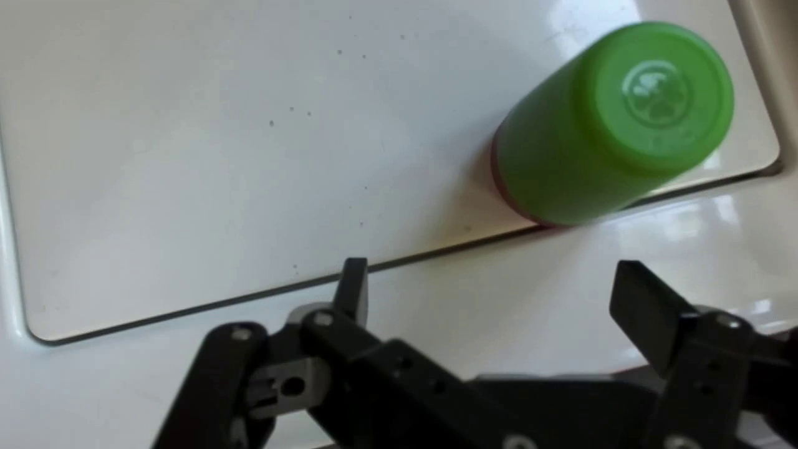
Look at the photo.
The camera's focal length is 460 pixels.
The breadth of the green cup is about 6 cm.
Measured along its longest side, the green cup is about 11 cm.
Between the green cup and the lid, the one more in the foreground is the green cup.
